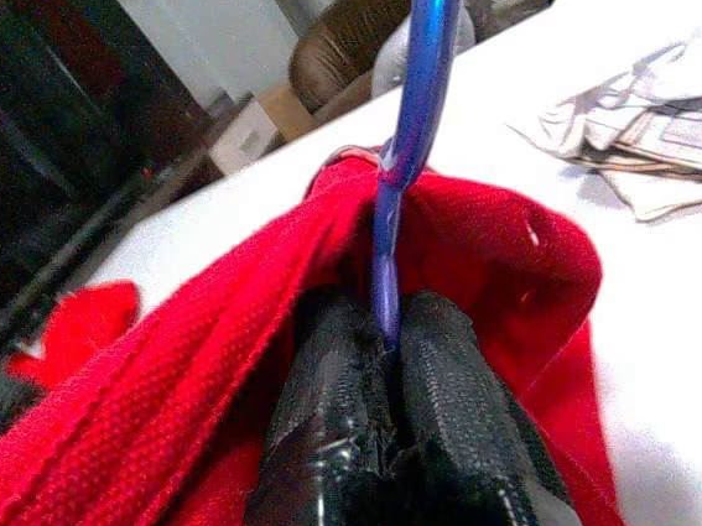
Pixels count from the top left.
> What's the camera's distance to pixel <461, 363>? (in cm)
Approximately 6.8 cm
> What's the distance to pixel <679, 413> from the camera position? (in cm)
Approximately 21.6 cm
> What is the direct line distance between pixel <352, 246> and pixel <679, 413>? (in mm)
Approximately 201 mm
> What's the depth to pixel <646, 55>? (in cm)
Approximately 30.3 cm
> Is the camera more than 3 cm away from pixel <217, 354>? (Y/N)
Y
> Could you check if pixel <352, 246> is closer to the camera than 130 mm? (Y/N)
Y
